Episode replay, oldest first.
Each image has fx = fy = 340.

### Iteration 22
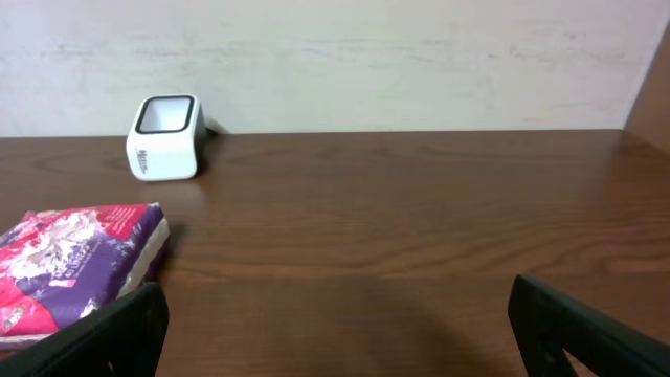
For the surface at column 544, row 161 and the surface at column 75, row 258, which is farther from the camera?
Between the surface at column 544, row 161 and the surface at column 75, row 258, the object deeper in the scene is the surface at column 544, row 161.
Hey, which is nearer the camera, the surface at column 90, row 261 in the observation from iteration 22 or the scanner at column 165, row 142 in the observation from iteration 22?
Of the surface at column 90, row 261 in the observation from iteration 22 and the scanner at column 165, row 142 in the observation from iteration 22, the one in front from the camera's view is the surface at column 90, row 261 in the observation from iteration 22.

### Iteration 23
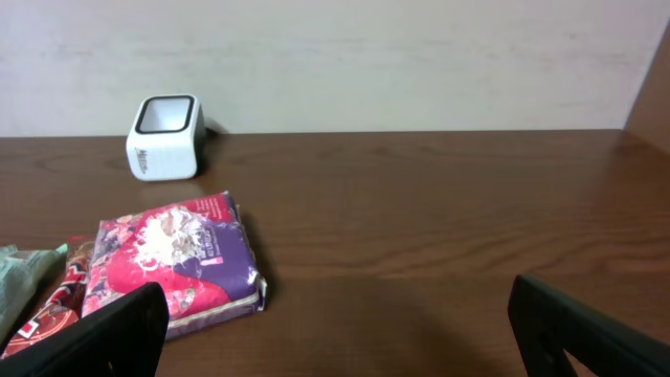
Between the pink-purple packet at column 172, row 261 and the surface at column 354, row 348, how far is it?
Measured point to point, the surface at column 354, row 348 and the pink-purple packet at column 172, row 261 are 15.2 cm apart.
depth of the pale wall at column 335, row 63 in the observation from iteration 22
From where the picture was taken, the pale wall at column 335, row 63 in the observation from iteration 22 is about 55.5 cm away.
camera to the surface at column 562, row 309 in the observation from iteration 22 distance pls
In camera coordinates, the surface at column 562, row 309 in the observation from iteration 22 has a depth of 7.3 cm.
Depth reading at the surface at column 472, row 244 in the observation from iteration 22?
The estimated depth of the surface at column 472, row 244 in the observation from iteration 22 from the camera is 35.3 cm.
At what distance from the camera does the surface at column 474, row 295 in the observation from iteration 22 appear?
In camera coordinates, the surface at column 474, row 295 in the observation from iteration 22 has a depth of 29.7 cm.
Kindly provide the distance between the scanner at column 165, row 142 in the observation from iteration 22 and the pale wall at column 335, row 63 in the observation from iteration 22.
Taking depth into account, the scanner at column 165, row 142 in the observation from iteration 22 and the pale wall at column 335, row 63 in the observation from iteration 22 are 28.8 cm apart.
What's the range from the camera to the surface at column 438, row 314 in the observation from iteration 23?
The distance between the camera and the surface at column 438, row 314 in the observation from iteration 23 comes out to 28.1 cm.
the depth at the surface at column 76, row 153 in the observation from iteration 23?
Looking through the camera, the surface at column 76, row 153 in the observation from iteration 23 is about 55.1 cm away.
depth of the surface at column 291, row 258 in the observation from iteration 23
The camera is separated from the surface at column 291, row 258 in the observation from iteration 23 by 34.1 cm.
